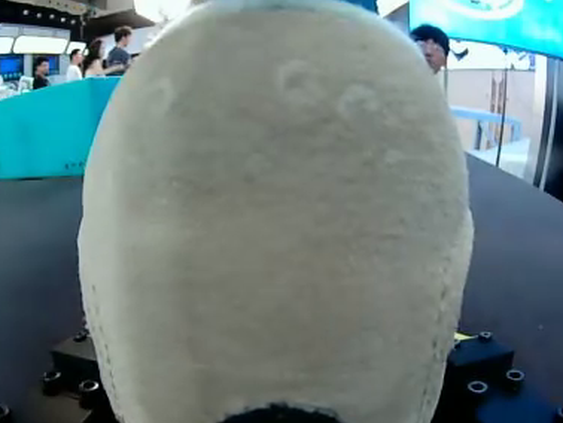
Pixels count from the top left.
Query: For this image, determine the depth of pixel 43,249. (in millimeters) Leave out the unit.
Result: 204
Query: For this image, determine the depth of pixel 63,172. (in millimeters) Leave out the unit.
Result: 385
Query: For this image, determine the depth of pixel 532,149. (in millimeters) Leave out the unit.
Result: 1370
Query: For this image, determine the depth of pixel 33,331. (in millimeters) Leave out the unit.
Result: 124
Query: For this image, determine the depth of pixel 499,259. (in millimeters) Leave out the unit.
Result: 199
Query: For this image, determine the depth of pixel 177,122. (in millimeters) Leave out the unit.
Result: 39
